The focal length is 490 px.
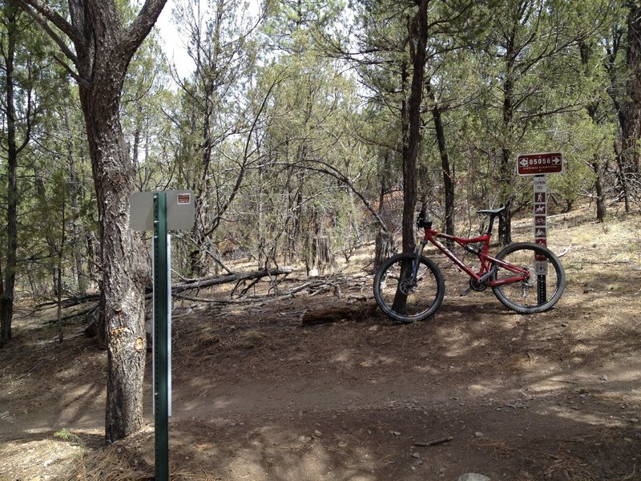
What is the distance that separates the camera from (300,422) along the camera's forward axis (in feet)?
14.8

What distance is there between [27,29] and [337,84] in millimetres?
7832

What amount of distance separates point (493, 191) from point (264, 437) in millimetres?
8020

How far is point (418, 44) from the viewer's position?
20.0 feet

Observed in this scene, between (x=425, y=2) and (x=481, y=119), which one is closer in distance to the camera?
(x=425, y=2)

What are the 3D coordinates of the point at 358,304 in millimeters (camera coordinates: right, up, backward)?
(565, -945, -7207)

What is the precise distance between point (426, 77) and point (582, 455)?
24.6 feet

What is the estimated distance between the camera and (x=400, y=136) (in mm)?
9469

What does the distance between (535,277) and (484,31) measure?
10.8 feet

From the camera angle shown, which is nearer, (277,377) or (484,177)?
(277,377)

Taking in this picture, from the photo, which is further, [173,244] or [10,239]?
[173,244]

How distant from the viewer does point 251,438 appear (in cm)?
415

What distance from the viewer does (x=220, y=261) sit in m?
9.60

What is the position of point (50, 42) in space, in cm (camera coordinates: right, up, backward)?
(-480, 353, -865)

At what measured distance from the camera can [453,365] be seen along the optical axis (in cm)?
544

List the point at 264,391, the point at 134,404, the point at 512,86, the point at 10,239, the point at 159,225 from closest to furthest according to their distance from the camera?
the point at 159,225 → the point at 134,404 → the point at 264,391 → the point at 10,239 → the point at 512,86

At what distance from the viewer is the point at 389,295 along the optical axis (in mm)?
7926

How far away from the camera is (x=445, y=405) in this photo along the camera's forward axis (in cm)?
459

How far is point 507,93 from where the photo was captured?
407 inches

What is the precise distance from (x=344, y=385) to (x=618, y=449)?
107 inches

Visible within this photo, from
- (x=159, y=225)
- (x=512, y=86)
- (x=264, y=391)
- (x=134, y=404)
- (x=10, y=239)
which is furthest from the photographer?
(x=512, y=86)

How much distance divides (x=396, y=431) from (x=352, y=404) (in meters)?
0.78

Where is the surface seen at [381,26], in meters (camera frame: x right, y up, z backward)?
(1.05, 3.64, -8.29)
